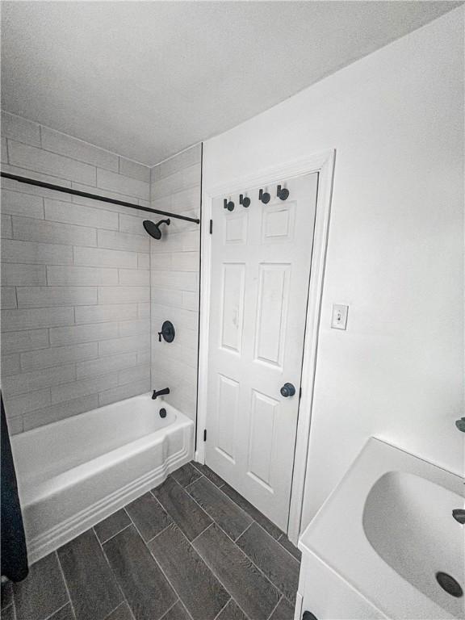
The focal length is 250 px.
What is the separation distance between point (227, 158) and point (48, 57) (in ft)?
3.10

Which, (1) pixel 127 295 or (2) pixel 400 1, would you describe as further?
(1) pixel 127 295

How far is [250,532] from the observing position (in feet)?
4.86

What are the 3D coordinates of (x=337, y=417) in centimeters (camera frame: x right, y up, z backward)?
(52, -53, -121)

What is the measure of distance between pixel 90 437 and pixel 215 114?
2.54m

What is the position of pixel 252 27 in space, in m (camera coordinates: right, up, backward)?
(0.07, 1.07, -0.93)

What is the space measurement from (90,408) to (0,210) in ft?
5.14

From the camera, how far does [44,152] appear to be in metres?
1.67

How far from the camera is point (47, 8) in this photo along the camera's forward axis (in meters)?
0.89

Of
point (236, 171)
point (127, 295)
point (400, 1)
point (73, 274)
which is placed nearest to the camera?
point (400, 1)

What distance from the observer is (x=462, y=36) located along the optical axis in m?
0.83

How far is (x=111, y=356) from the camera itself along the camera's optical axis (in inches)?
84.1

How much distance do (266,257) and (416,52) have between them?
3.18 ft

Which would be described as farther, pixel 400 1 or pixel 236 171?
pixel 236 171

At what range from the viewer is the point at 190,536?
4.74 ft

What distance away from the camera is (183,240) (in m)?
1.96

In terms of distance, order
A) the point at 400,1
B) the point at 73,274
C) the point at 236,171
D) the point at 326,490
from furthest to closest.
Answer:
1. the point at 73,274
2. the point at 236,171
3. the point at 326,490
4. the point at 400,1

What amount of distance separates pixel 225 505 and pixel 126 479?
0.69 metres

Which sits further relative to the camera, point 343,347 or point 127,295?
point 127,295

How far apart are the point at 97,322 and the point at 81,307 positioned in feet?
0.55

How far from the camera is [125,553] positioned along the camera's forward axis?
1345 mm

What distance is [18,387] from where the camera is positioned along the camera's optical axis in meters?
1.69

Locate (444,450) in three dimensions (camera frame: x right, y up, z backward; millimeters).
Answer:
(805, -532, -935)
